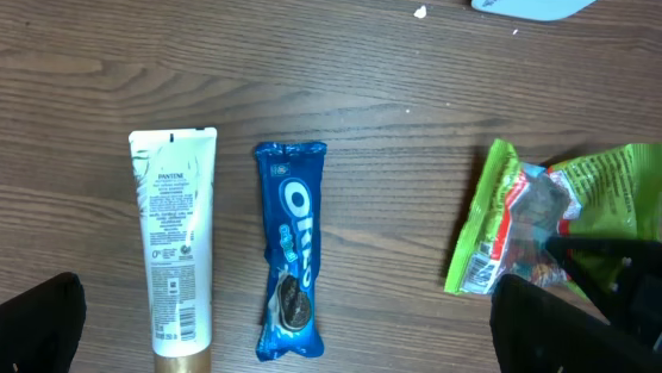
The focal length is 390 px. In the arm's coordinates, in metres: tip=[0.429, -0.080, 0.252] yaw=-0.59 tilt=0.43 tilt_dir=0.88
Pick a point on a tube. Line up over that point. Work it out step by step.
Tube: at (174, 153)
Spot straight below the gripper: (269, 190)
Offset right in the image ≈ -0.083 m
Offset up in the image ≈ 0.031 m
Image right, in the arm's axes = (cos(yaw), sin(yaw)) = (cos(-0.59), sin(-0.59)) = (0.831, -0.556)
Image up, in the arm's axes = (-sin(yaw), cos(yaw)) = (0.556, 0.831)
Move = offset right × image right + offset up × image up = -0.083 × (0.831, -0.556) + 0.031 × (0.556, 0.831) = (-0.052, 0.072) m
Target = tip + move = (0.429, -0.080) + (-0.052, 0.072) = (0.377, -0.008) m
Length of the move = √((-0.052)² + 0.072²) = 0.089 m
Lined up to begin with (within 0.02 m)? 0.089 ≥ 0.02, so no
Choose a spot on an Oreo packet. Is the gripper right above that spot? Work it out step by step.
Oreo packet: at (289, 163)
Spot straight below the gripper: (269, 190)
Offset right in the image ≈ 0.017 m
Offset up in the image ≈ 0.023 m
Image right, in the arm's axes = (cos(yaw), sin(yaw)) = (cos(-0.59), sin(-0.59)) = (0.831, -0.556)
Image up, in the arm's axes = (-sin(yaw), cos(yaw)) = (0.556, 0.831)
Move = offset right × image right + offset up × image up = 0.017 × (0.831, -0.556) + 0.023 × (0.556, 0.831) = (0.027, 0.010) m
Target = tip + move = (0.429, -0.080) + (0.027, 0.010) = (0.456, -0.070) m
Length of the move = √(0.027² + 0.010²) = 0.029 m
Lined up (within 0.02 m)? 0.029 ≥ 0.02, so no
